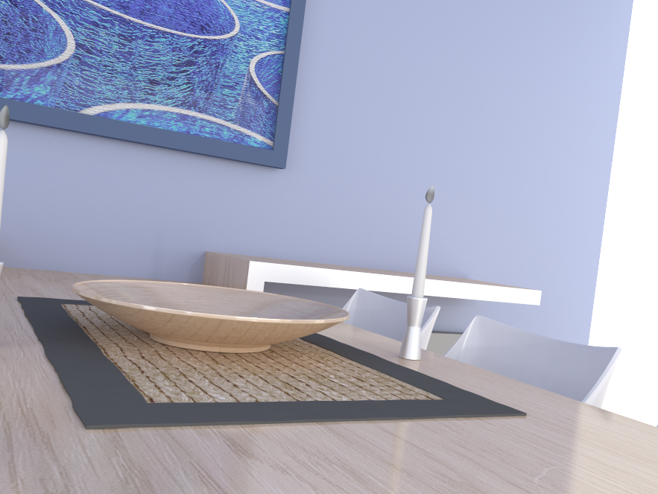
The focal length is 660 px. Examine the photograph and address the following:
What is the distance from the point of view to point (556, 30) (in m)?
3.29

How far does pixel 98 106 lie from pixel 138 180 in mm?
288

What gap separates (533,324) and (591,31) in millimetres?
1541

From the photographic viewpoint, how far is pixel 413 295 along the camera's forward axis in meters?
1.31

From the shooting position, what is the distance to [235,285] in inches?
86.7

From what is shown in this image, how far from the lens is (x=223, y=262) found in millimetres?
2324

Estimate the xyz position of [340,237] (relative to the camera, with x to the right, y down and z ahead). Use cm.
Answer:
(5, -4, 278)

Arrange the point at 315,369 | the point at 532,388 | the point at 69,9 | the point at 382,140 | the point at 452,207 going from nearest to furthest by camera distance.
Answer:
1. the point at 315,369
2. the point at 532,388
3. the point at 69,9
4. the point at 382,140
5. the point at 452,207

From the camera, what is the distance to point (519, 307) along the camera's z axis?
329 centimetres

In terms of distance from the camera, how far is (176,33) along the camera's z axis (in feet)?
7.70

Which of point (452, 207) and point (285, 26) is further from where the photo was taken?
point (452, 207)

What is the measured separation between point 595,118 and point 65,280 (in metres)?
2.74

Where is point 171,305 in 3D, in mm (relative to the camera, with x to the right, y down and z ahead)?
(-319, 118, 1344)

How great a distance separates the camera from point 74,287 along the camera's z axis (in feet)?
3.62

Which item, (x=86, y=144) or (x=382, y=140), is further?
(x=382, y=140)

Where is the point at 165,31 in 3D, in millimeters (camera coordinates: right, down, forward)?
(-568, -751, 2331)

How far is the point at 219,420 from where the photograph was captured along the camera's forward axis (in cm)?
71

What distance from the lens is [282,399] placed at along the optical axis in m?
0.84

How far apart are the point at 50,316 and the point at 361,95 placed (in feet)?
5.98

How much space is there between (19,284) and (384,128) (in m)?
1.64

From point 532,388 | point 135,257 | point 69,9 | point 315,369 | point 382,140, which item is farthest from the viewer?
point 382,140

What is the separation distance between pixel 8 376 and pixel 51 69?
1626 millimetres

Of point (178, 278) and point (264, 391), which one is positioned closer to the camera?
point (264, 391)
